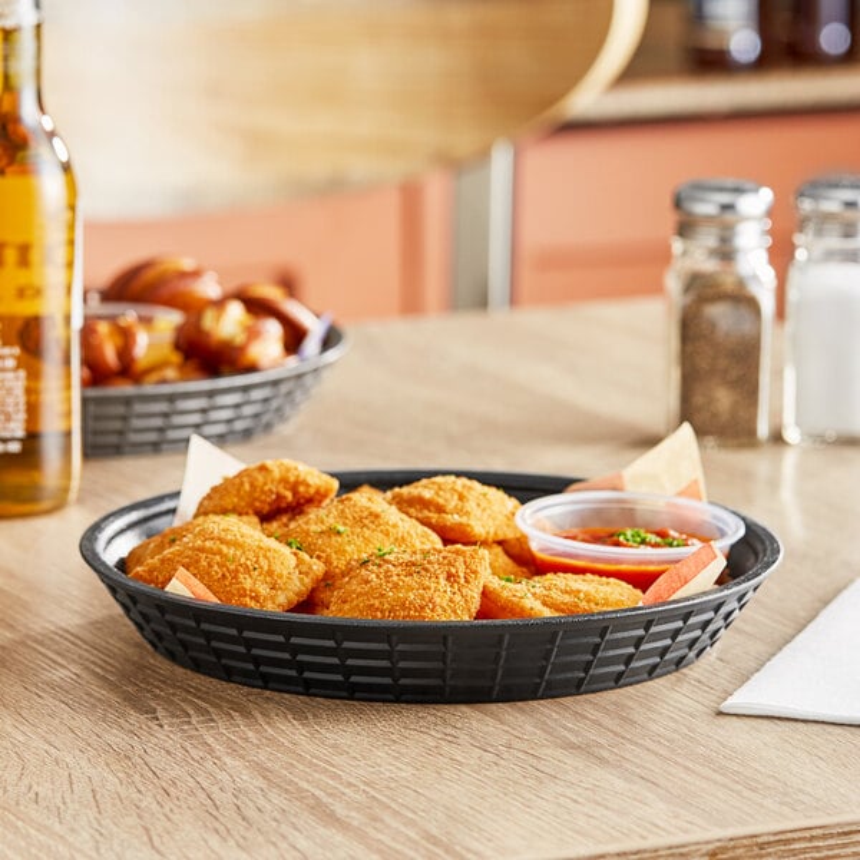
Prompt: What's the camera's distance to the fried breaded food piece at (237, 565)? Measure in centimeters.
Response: ~101.7 cm

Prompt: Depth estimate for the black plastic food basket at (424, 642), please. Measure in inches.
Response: ~38.7 in

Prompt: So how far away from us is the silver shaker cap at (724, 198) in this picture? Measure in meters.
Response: ~1.319 m

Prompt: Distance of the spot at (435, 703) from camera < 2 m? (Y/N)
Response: Y

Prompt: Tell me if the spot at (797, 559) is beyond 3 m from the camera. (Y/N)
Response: N

